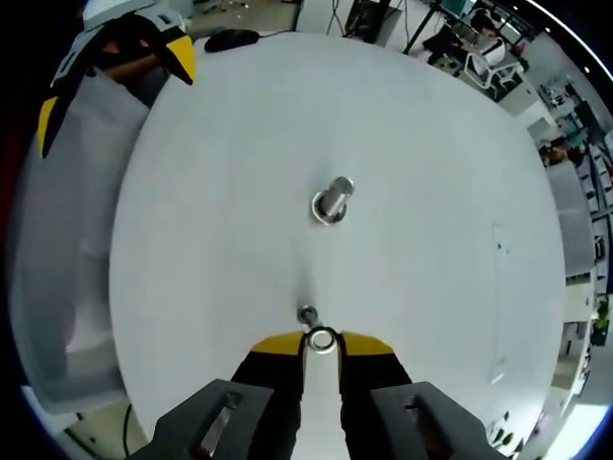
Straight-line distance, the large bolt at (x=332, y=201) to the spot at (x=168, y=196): 186 millimetres.
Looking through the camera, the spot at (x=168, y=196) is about 211 millimetres away.
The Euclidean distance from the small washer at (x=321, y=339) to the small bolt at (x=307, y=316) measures 84 millimetres.
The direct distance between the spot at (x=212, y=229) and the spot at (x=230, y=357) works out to 133 millimetres.
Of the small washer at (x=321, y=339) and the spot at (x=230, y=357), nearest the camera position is the small washer at (x=321, y=339).
